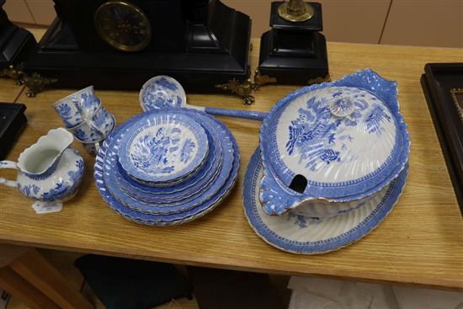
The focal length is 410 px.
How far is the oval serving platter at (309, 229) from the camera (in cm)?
66.7
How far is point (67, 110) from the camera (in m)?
0.775
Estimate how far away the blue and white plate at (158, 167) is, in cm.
68.8
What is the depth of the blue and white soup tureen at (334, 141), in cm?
60.4
